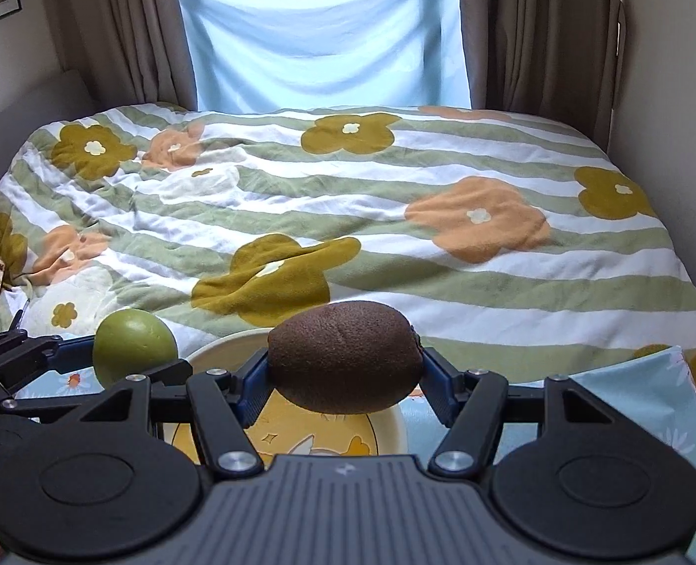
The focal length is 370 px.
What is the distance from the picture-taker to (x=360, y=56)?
47.42 inches

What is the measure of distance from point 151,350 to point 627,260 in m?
0.72

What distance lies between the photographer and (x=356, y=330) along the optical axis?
0.399 ft

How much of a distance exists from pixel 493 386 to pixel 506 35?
129.2cm

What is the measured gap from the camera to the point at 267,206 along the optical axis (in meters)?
0.80

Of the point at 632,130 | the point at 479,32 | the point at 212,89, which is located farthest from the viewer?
the point at 212,89

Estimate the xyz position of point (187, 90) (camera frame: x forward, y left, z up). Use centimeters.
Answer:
(131.5, 68.6, 81.3)

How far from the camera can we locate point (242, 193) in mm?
834

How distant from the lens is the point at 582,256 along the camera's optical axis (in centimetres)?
57.3

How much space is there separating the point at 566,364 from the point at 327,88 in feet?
4.21

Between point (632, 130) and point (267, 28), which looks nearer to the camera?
point (632, 130)

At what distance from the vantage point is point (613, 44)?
760 millimetres

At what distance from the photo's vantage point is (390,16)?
42.49 inches

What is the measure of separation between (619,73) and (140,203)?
151.8cm

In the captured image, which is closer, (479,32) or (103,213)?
(103,213)

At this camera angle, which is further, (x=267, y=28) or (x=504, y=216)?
(x=267, y=28)

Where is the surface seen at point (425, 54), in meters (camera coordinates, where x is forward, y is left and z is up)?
(1.172, -0.293, 0.848)

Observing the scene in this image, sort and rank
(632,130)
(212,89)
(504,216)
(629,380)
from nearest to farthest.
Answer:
(629,380)
(504,216)
(632,130)
(212,89)

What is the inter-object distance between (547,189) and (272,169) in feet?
2.18

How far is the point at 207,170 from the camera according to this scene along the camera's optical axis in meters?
0.92

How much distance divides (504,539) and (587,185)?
92.2 centimetres

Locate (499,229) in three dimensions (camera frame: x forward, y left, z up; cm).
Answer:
(64.8, -28.3, 9.7)

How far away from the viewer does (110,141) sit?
1017mm
